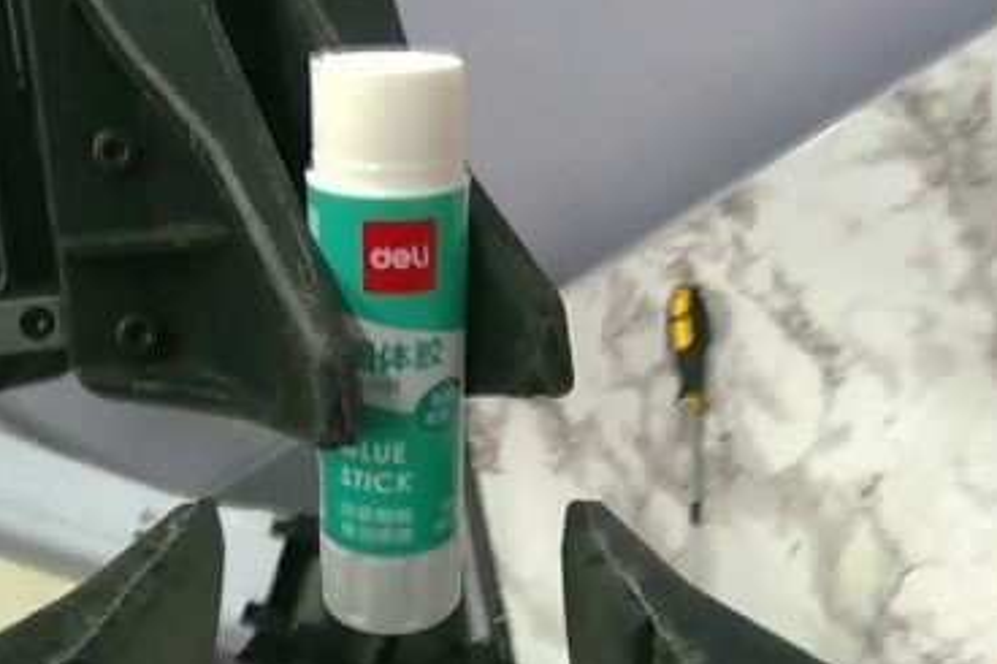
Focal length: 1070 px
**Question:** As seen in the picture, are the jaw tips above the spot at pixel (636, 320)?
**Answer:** no

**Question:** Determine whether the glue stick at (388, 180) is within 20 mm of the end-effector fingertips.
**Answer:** no

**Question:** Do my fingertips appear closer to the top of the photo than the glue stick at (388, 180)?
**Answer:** no

